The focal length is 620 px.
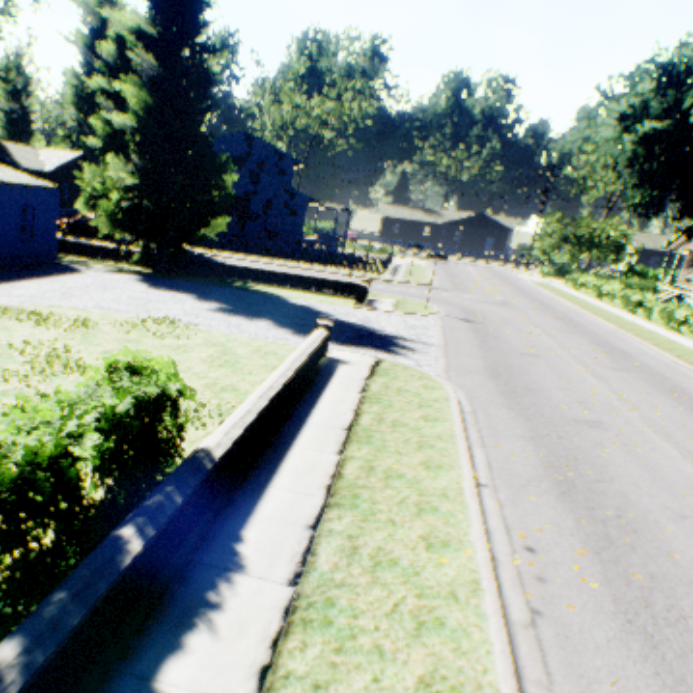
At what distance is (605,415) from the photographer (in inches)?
633

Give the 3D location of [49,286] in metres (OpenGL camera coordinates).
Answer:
(-11.14, 2.26, -21.91)

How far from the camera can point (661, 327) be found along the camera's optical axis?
3778 centimetres

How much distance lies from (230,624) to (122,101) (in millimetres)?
47719

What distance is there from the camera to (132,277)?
2765 cm

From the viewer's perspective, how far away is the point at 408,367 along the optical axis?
17461 mm

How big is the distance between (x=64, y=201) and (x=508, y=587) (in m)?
65.4

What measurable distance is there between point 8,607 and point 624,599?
22.1 feet

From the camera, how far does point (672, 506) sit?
1083 centimetres

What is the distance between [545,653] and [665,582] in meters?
2.78

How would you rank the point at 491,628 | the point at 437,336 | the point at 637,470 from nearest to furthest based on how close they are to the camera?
the point at 491,628 → the point at 637,470 → the point at 437,336

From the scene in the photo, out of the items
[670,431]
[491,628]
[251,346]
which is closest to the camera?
[491,628]

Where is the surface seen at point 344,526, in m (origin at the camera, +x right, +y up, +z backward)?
(-0.05, -2.29, -7.73)

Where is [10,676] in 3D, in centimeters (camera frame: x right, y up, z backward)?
(-209, -206, -337)

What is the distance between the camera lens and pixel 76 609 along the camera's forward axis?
4128 millimetres

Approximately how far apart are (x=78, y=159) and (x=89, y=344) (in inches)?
2242

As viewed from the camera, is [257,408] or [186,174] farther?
[186,174]

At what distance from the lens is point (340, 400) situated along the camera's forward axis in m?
13.3

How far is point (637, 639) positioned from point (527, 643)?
51.3 inches

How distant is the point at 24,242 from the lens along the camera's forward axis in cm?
2636

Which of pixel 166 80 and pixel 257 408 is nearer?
pixel 257 408

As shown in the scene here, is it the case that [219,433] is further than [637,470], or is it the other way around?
[637,470]

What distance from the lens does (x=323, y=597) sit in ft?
20.1
